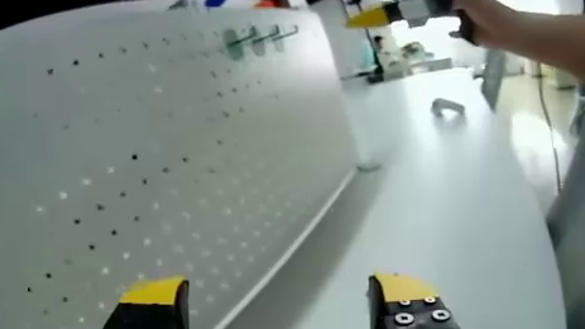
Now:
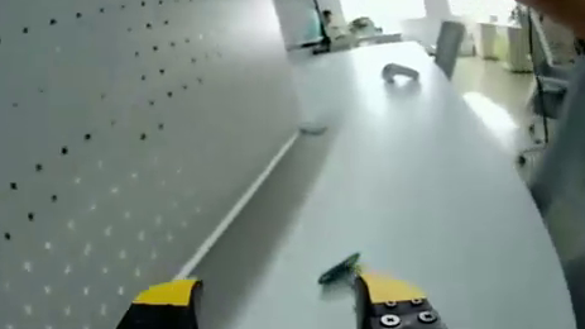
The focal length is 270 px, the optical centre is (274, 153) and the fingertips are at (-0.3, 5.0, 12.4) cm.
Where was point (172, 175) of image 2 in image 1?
[237, 204]
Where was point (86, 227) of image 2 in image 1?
[160, 244]
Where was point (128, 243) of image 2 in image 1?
[195, 259]
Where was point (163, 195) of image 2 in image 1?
[229, 221]
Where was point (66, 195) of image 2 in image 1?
[145, 217]
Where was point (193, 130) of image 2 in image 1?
[262, 169]
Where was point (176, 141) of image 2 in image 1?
[241, 175]
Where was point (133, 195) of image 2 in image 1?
[203, 220]
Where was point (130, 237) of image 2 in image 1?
[198, 254]
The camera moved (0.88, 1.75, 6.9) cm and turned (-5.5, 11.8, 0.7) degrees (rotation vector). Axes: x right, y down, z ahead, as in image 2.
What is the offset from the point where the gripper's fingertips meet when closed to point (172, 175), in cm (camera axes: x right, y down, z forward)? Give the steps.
Same point in image 1: (237, 204)
Lens distortion: too large to triangulate
Depth: about 26.2 cm
Right of the camera: about -10.5 cm
Down from the camera: about 2.2 cm
Offset = (right, down, depth) - fingertips = (-10.5, 2.2, 26.2) - (-0.3, 5.0, 12.4) = (-10.2, -2.8, 13.8) cm
Between the fingers? no
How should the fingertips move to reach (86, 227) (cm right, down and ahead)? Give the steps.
Same point in image 1: (160, 244)
Lens distortion: too large to triangulate
Depth: about 17.2 cm
Right of the camera: about -15.2 cm
Down from the camera: about 5.9 cm
Offset = (right, down, depth) - fingertips = (-15.2, 5.9, 17.2) - (-0.3, 5.0, 12.4) = (-14.9, 0.9, 4.8) cm
Between the fingers? no
